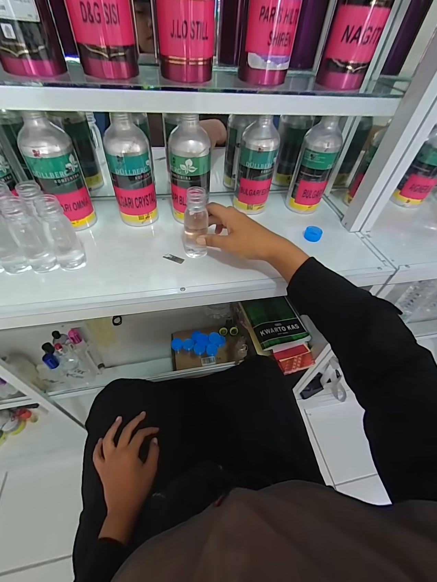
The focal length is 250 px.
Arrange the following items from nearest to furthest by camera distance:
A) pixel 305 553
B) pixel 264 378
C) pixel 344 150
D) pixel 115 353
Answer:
1. pixel 305 553
2. pixel 344 150
3. pixel 264 378
4. pixel 115 353

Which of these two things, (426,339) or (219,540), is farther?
(426,339)

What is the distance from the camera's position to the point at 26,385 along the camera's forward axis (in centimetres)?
54.8

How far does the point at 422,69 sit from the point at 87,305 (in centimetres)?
57.4

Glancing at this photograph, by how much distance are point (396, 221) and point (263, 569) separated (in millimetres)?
758

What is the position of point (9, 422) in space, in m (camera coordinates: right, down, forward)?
(-0.695, 0.438, 0.833)

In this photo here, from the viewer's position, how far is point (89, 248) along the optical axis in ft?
1.432

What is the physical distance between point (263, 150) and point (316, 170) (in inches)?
4.65

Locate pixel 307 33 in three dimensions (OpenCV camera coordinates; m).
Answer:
(0.157, -0.452, 0.439)

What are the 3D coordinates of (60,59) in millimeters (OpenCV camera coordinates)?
(-199, -291, 315)

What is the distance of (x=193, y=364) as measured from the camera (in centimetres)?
89.3

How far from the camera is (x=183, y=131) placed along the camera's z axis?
1.308ft

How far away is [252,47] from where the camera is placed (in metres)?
0.329

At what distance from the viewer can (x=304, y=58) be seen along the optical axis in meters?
0.464

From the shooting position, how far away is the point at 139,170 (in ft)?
1.378

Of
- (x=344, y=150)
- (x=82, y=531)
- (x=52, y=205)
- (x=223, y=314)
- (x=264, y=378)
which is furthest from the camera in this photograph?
(x=223, y=314)

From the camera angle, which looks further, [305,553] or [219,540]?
[219,540]

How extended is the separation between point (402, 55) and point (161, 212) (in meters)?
0.559

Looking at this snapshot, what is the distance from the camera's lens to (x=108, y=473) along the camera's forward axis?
0.448 metres

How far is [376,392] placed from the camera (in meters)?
0.292

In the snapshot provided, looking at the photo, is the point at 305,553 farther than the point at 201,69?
No

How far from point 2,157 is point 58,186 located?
8.0cm

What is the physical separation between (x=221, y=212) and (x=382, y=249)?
2.137ft
